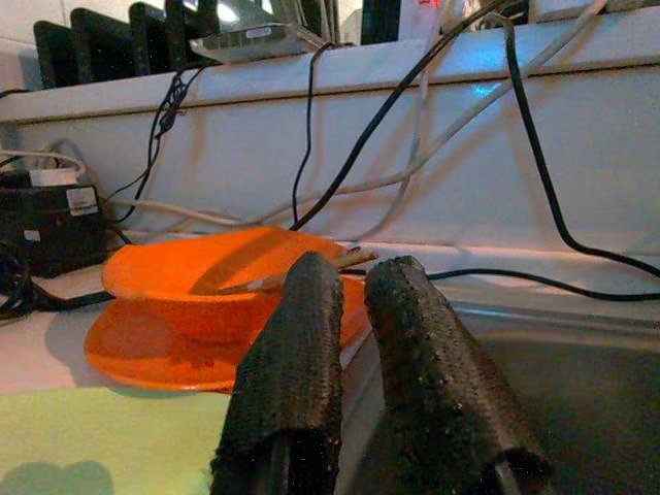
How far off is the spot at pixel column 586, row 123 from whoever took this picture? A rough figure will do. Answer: That's 13 in.
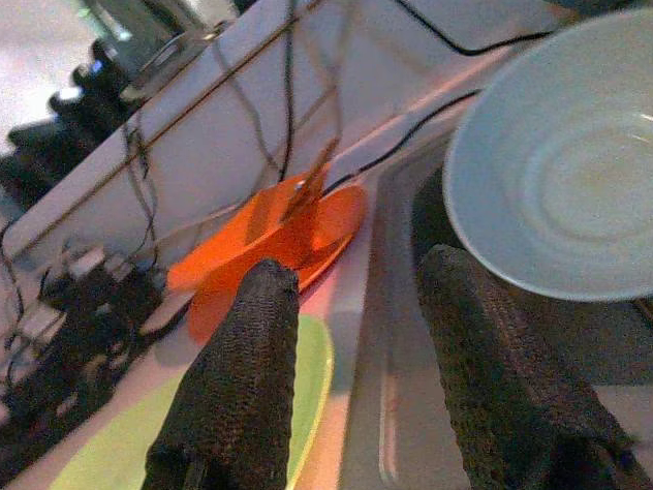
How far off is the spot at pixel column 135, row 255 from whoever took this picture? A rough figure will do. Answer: That's 26 in.
